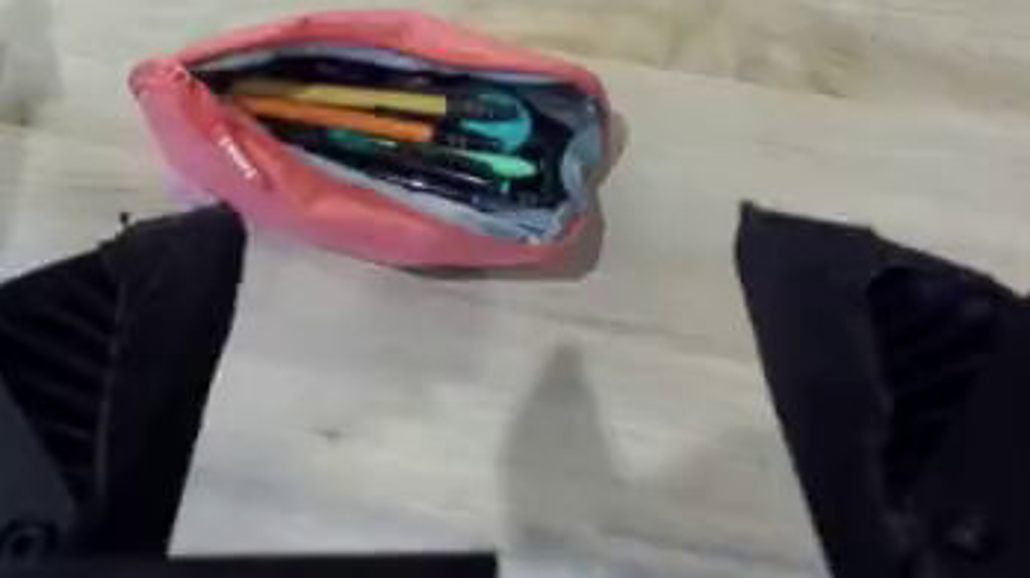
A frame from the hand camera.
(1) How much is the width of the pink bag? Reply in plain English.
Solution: The real-world width of the pink bag is close to 0.109 metres.
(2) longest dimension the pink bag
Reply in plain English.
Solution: Measured along its longest side, the pink bag is about 0.212 metres.
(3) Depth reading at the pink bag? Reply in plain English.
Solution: In this image, the depth of the pink bag is roughly 0.468 metres.
